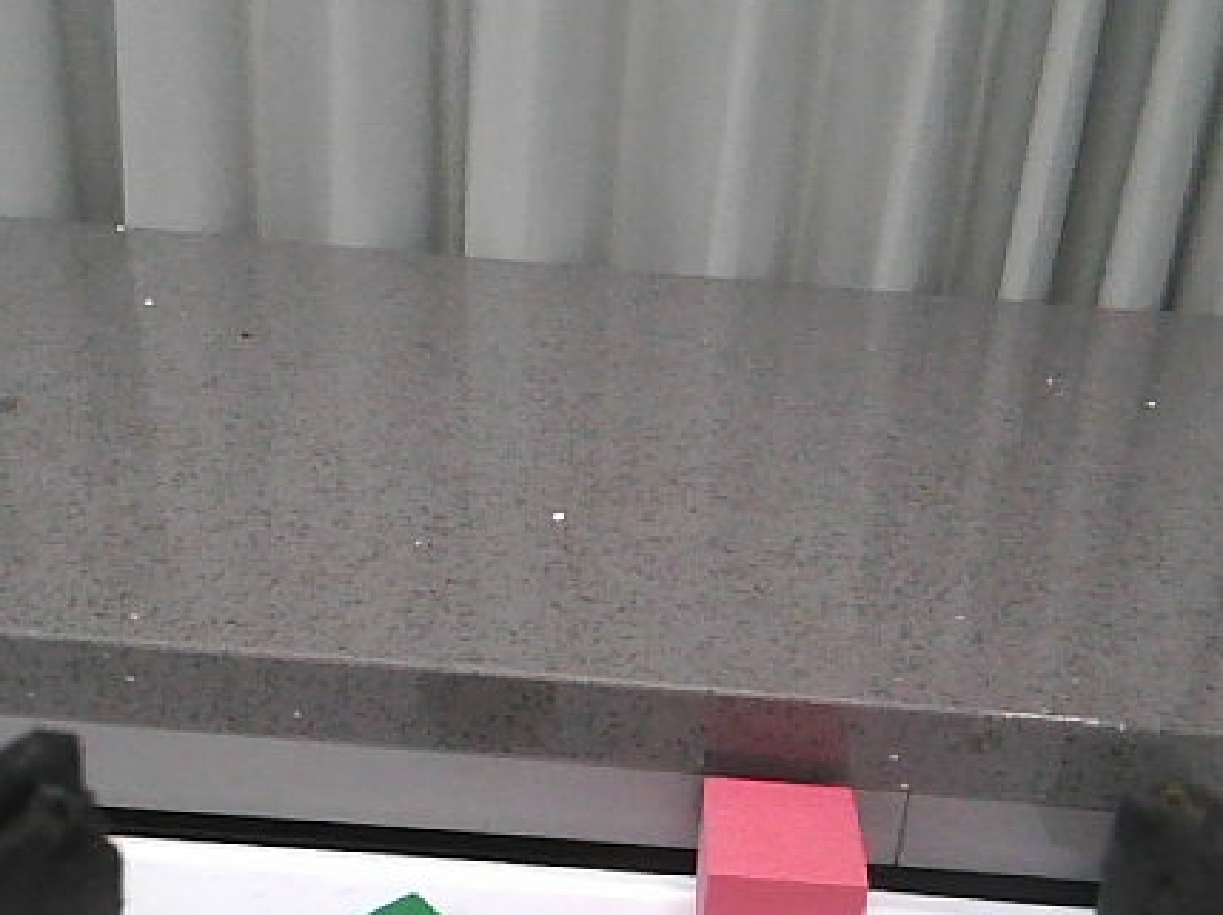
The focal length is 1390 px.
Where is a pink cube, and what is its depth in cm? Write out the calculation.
Location: (785, 885)
Endpoints: (699, 887), (864, 900)
Span in pixels = √((864 − 699)² + (900 − 887)²) = 166 px
Physical span ≈ 6.0 cm
Distance = focal length × physical span / span in pixels = 1390 × 6.0 / 166 = 50.2 cm
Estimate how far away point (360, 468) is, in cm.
73.1
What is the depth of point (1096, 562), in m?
0.69
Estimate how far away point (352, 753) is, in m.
0.59
